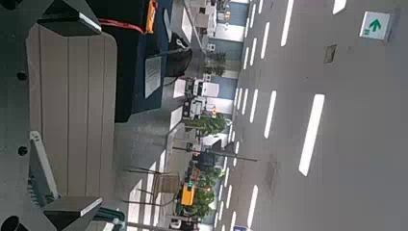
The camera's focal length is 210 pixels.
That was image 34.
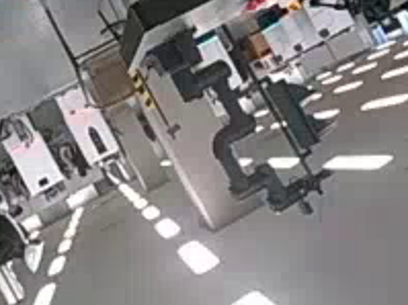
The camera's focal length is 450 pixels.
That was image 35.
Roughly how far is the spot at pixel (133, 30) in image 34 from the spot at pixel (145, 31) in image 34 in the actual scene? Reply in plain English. That's roughly 2.4in.
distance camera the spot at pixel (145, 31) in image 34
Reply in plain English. Close to 40.4in.
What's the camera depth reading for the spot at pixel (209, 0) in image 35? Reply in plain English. The camera is 55.7in from the spot at pixel (209, 0) in image 35.
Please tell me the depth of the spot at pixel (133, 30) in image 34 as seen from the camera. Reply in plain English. Estimated at 39.2in.
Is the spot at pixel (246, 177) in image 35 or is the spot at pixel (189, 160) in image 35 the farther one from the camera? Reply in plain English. Farther: the spot at pixel (189, 160) in image 35
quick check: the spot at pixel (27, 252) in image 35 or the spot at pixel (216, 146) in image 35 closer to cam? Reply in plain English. The spot at pixel (216, 146) in image 35.
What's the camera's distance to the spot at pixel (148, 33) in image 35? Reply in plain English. It's roughly 54.9in from the lens.
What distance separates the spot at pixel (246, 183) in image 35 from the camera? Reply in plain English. Close to 70.1in.
